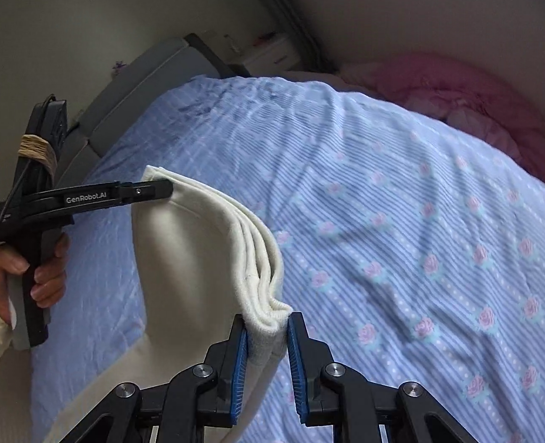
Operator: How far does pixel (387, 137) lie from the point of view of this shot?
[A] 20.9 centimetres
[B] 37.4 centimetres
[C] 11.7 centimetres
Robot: B
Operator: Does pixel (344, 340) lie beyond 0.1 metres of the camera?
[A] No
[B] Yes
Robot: B
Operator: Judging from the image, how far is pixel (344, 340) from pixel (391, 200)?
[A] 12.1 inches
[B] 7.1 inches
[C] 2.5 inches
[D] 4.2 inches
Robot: B
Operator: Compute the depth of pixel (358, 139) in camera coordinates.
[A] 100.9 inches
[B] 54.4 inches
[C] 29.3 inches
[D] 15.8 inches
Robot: D
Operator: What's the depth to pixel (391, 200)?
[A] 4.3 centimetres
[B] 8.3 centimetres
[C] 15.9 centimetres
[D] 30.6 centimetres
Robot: D
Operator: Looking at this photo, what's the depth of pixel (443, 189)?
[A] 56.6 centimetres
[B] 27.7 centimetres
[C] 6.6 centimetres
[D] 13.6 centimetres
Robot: B
